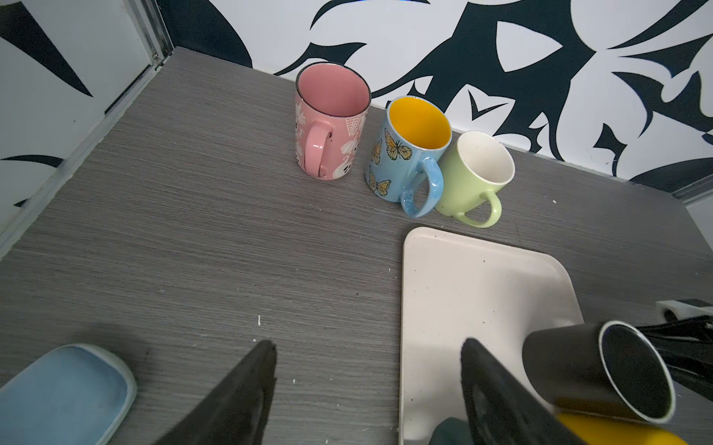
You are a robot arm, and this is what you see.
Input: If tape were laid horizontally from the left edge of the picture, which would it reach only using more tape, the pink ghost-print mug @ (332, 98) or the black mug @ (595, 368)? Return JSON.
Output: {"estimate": "the black mug"}
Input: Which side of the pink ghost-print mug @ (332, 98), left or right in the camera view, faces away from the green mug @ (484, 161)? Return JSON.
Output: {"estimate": "left"}
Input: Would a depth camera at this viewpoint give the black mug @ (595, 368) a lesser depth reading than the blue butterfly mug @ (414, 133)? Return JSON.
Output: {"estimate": "yes"}
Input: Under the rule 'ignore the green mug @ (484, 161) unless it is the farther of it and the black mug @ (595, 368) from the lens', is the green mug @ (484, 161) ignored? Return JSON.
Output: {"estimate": "no"}
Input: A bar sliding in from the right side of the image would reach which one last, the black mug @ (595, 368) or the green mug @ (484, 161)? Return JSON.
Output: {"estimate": "the green mug"}
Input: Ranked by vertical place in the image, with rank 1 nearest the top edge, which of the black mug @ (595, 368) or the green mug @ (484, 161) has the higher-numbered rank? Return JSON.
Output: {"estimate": "the black mug"}
